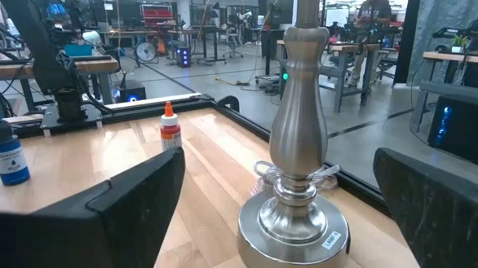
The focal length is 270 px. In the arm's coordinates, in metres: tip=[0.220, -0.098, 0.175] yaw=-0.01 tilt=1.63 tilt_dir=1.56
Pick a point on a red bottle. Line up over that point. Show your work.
Red bottle: pixel (170, 126)
Going straight down, the gripper lands: below the image
Offset right in the image ≈ -0.148 m
Offset up in the image ≈ 0.333 m
Image right, in the arm's axes = (cos(yaw), sin(yaw)) = (cos(-0.01), sin(-0.01)) = (1.000, -0.010)
Image up, in the arm's axes = (-sin(yaw), cos(yaw)) = (0.010, 1.000)
Move = offset right × image right + offset up × image up = -0.148 × (1.000, -0.010) + 0.333 × (0.010, 1.000) = (-0.145, 0.334) m
New position = tip + move = (0.220, -0.098) + (-0.145, 0.334) = (0.075, 0.236) m
Distance to move = √((-0.145)² + 0.334²) = 0.364 m
Lined up before moving (within 0.02 m)? 0.364 ≥ 0.02, so no
